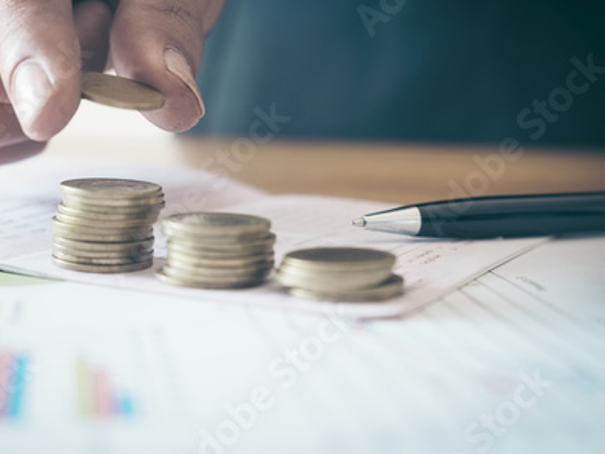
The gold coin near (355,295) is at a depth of 27.2 centimeters.
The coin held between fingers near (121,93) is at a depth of 30.5 centimeters.
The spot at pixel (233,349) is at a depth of 24.7 centimeters.
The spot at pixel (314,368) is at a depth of 23.8 centimeters.
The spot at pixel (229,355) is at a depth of 24.4 centimeters.
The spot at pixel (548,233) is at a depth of 34.9 centimeters.
